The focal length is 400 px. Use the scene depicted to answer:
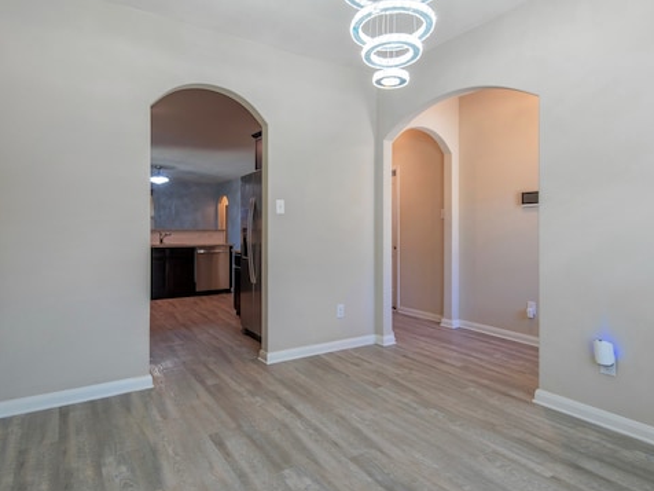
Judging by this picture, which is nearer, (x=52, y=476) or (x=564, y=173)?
(x=52, y=476)

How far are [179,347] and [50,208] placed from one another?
1.97 meters

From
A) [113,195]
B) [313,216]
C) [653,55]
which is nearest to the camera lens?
[653,55]

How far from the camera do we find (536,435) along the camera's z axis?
96.8 inches

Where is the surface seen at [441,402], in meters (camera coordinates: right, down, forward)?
(0.78, 1.07, 2.88)

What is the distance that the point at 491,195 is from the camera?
15.5ft

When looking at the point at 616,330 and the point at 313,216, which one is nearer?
the point at 616,330

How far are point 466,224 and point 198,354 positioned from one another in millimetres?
3393

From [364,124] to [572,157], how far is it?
2.04 metres

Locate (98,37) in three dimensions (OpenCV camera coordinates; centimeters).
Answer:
(-166, -150, 276)

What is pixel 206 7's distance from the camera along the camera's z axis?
9.47 feet

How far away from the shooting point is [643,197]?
95.2 inches

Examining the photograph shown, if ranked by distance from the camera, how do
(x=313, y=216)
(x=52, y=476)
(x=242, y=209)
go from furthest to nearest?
(x=242, y=209), (x=313, y=216), (x=52, y=476)

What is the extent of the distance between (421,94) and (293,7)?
4.77 feet

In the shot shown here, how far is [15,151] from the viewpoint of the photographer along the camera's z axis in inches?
98.6

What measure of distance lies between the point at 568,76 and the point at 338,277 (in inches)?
97.2

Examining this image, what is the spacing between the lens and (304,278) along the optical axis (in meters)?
3.83

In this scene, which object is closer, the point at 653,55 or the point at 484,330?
the point at 653,55

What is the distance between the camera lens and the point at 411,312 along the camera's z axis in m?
5.76

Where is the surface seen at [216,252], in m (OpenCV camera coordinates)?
(-2.14, 0.12, 7.65)

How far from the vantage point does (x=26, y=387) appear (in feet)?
8.47

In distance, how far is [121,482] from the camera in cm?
192

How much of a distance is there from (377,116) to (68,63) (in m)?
2.84
